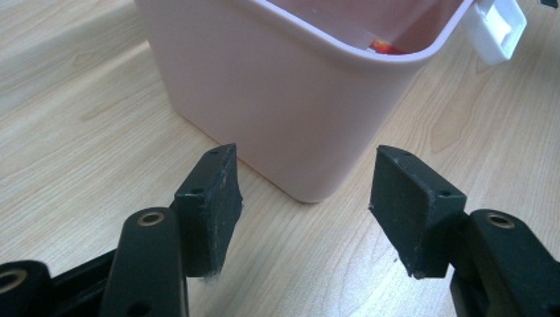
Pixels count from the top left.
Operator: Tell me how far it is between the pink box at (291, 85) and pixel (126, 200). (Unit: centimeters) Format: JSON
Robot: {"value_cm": 13.7}
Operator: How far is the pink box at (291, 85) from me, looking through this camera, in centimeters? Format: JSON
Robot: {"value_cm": 11.7}
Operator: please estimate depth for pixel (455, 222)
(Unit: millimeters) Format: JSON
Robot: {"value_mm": 73}
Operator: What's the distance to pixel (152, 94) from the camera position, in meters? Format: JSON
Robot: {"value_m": 0.232}
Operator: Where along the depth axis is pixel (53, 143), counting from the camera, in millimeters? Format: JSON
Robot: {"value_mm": 201}
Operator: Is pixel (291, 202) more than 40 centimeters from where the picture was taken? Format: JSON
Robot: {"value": false}
